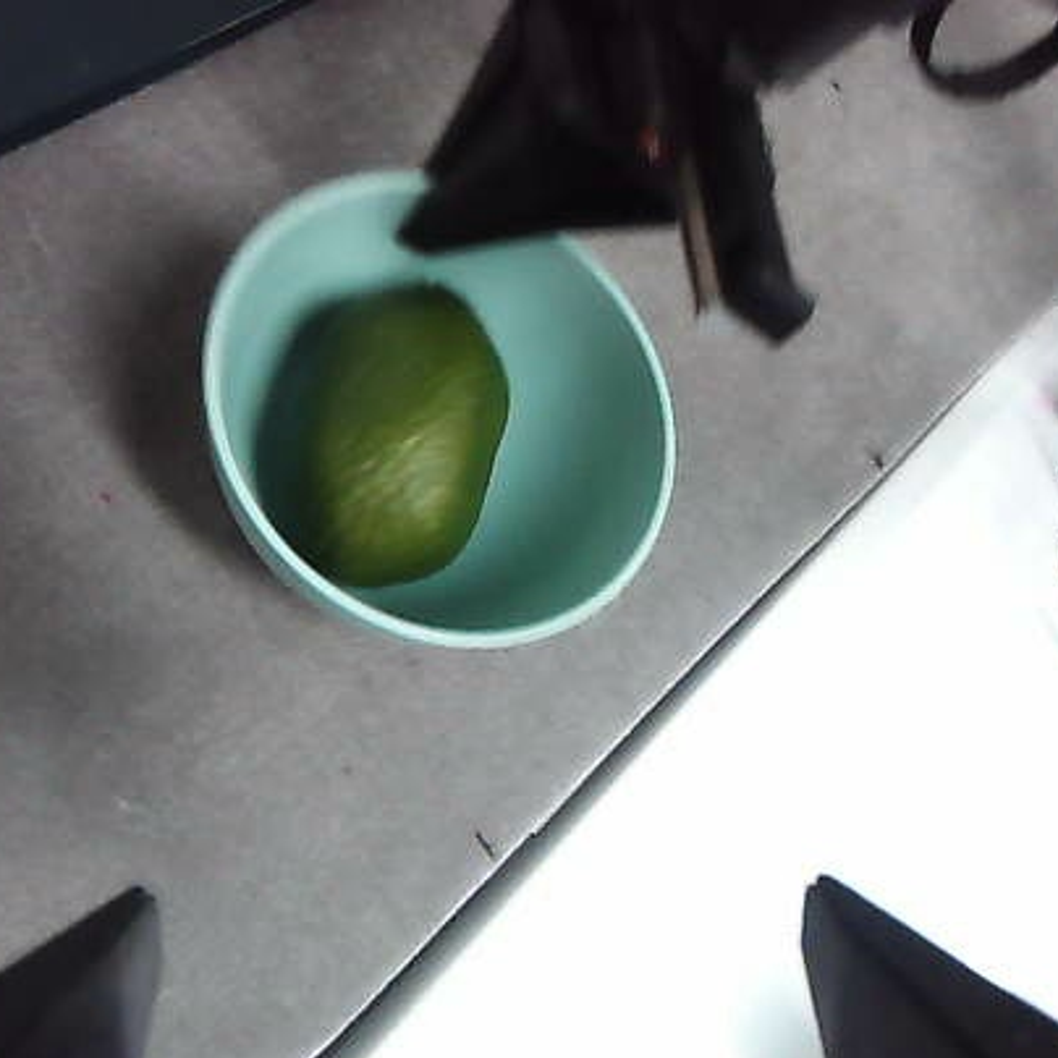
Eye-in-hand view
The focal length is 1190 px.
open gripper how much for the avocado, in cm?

around 5.4 cm

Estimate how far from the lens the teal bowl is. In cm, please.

around 32.5 cm

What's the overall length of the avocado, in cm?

around 7.9 cm

